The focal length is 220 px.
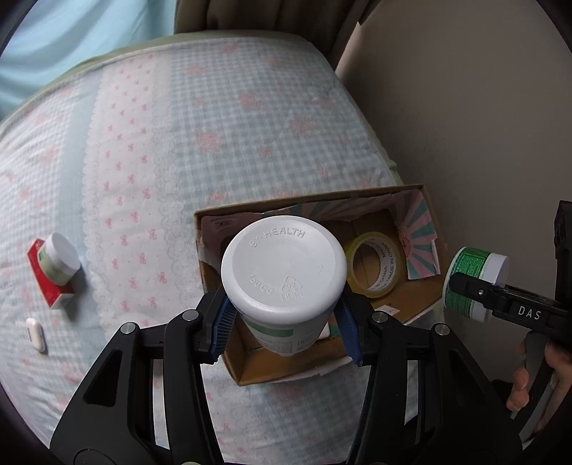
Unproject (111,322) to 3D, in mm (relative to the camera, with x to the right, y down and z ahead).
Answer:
(-262, 152, 227)

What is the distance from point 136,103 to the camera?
32.0 cm

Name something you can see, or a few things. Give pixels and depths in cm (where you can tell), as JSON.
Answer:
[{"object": "green-labelled jar", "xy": [472, 263]}, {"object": "earbud case", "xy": [35, 334]}, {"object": "white plastic bottle", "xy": [283, 275], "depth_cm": 8.9}, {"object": "small jar", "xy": [59, 259]}, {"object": "checked quilt", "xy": [214, 125], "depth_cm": 35.2}, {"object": "open cardboard box", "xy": [245, 361], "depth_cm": 21.6}]

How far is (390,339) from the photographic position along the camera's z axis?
0.064 metres

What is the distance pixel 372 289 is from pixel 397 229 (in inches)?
5.01

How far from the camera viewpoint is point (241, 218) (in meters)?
0.227

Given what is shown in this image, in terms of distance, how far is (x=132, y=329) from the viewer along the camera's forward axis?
62mm

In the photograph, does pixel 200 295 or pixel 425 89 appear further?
pixel 425 89

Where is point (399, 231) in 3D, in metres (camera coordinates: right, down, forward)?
(0.201, 0.019, 0.356)

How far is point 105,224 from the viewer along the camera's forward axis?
261 mm

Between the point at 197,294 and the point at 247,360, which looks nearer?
the point at 247,360

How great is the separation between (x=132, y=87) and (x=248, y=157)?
1.082ft

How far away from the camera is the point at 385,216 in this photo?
0.369 m

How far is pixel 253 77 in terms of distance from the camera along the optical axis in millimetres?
409

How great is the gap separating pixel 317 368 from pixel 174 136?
0.397 metres

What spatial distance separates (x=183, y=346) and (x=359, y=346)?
2.44 inches

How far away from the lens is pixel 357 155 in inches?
16.34

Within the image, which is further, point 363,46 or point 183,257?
point 363,46
